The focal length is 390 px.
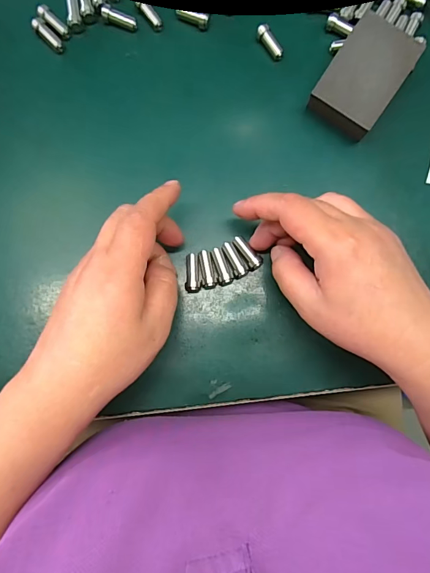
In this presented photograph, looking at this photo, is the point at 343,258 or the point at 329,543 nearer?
the point at 329,543

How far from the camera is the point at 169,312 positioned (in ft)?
0.768

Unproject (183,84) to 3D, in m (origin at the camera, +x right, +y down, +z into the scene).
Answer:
(-0.024, -0.155, 0.300)

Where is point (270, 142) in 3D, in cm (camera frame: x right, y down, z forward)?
(4.2, -11.0, 30.0)

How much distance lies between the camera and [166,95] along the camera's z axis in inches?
11.80

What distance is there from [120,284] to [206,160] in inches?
5.48

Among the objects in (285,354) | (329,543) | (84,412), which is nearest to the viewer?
(329,543)

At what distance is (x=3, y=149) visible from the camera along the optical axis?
0.985ft

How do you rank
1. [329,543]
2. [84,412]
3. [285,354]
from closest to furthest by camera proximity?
[329,543]
[84,412]
[285,354]

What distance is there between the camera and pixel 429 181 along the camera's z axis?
0.301m

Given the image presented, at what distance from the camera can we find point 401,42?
0.884ft

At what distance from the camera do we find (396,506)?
19.0cm

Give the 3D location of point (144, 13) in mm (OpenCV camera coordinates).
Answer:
(-54, -211, 303)

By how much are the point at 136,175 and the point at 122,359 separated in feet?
0.517

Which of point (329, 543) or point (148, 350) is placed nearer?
point (329, 543)

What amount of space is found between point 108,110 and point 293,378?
0.806ft

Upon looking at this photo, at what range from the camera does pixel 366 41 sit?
0.270 metres

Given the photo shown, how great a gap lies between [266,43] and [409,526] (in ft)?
1.070

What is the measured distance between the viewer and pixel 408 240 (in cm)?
29.7

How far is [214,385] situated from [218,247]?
3.91 inches

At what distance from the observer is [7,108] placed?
301mm

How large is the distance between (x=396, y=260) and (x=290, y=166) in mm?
119

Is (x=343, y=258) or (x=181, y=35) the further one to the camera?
(x=181, y=35)
